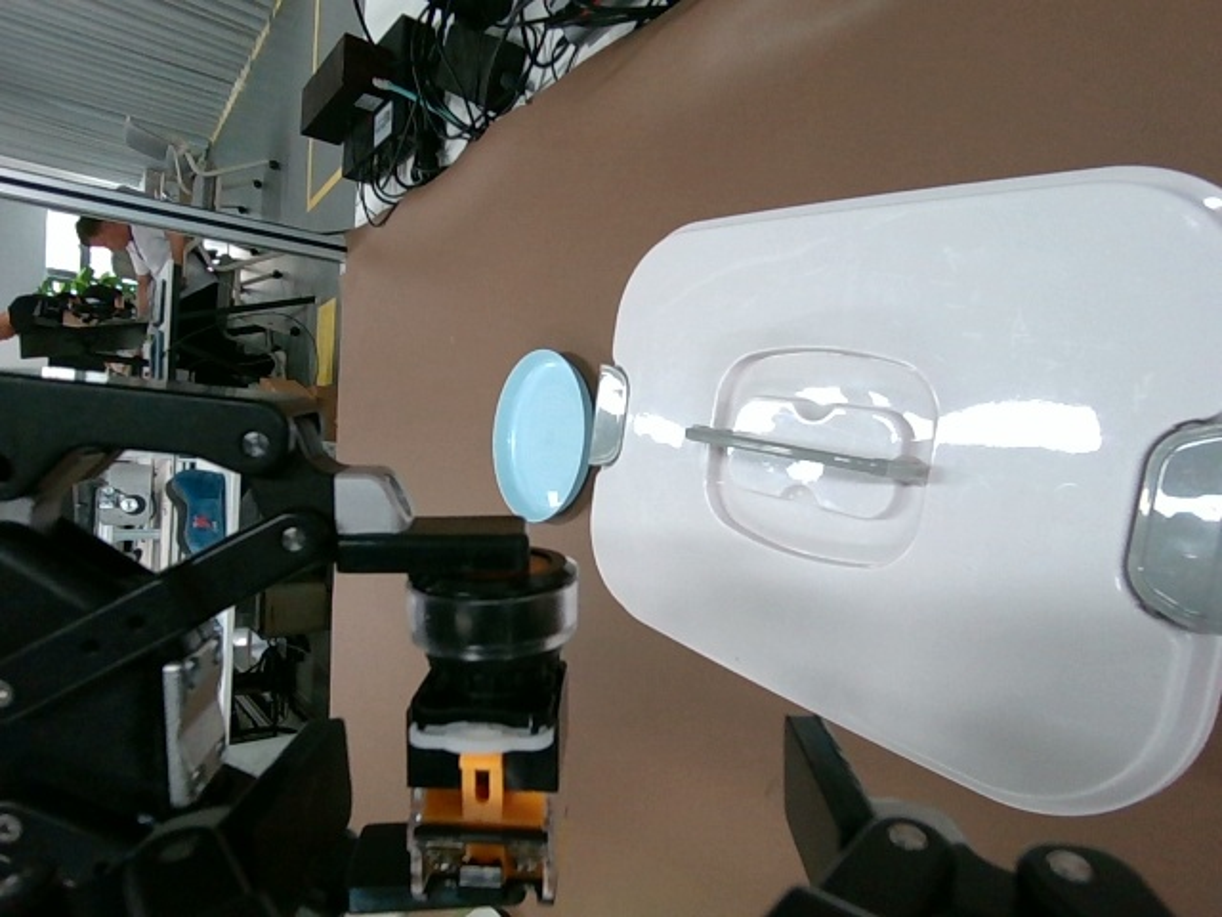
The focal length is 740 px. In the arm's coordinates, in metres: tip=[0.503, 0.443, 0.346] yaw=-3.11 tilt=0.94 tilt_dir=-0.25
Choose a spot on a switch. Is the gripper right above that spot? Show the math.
Switch: at (485, 755)
Where the gripper would land: (983, 647)
Error right in the image ≈ -0.046 m
Error up in the image ≈ -0.016 m
Image right, in the arm's axes = (cos(yaw), sin(yaw)) = (cos(-3.11), sin(-3.11)) = (-1.000, -0.032)
Image up, in the arm's axes = (-sin(yaw), cos(yaw)) = (0.032, -1.000)
Move = error right * image right + error up * image up = -0.046 * (-1.000, -0.032) + (-0.016) * (0.032, -1.000) = (0.045, 0.017) m
New position = tip + move = (0.503, 0.443) + (0.045, 0.017) = (0.548, 0.460) m
Distance to move = sqrt(0.045^2 + 0.017^2) = 0.048 m
Lined up (within 0.02 m)? 0.048 >= 0.02, so no
